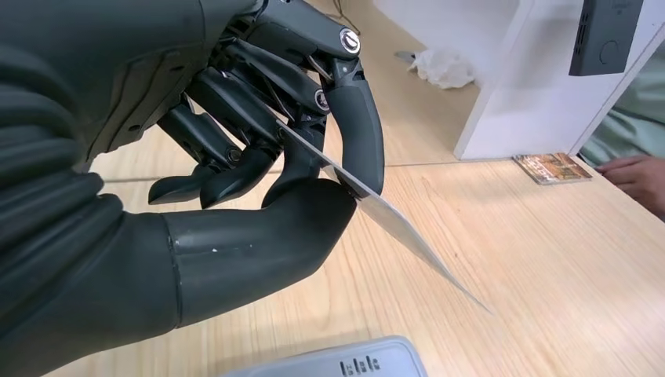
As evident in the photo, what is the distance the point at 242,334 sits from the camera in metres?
0.229

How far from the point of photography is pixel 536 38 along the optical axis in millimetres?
341

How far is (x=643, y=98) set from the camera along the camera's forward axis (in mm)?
555

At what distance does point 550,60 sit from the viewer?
1.189 feet

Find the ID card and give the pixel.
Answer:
(391, 223)

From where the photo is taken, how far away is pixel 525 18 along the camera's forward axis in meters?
0.325

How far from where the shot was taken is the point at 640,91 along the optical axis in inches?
21.98

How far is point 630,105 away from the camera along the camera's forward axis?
56.7 cm
